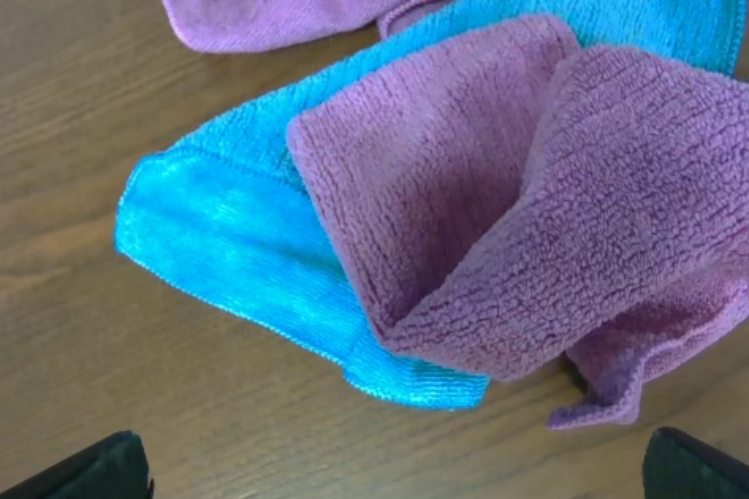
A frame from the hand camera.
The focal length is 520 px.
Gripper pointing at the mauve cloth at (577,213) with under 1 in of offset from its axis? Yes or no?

No.

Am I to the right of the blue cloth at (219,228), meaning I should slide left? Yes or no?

Yes.

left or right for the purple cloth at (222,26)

Left.

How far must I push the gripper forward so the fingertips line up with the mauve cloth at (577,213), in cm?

6.8 cm.

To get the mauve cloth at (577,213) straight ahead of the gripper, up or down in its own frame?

Up.

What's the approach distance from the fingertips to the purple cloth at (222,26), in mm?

208 mm.

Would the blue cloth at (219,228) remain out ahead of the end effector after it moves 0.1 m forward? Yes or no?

Yes.

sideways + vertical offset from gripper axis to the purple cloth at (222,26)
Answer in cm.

Left by 8.3 cm; up by 8.2 cm.

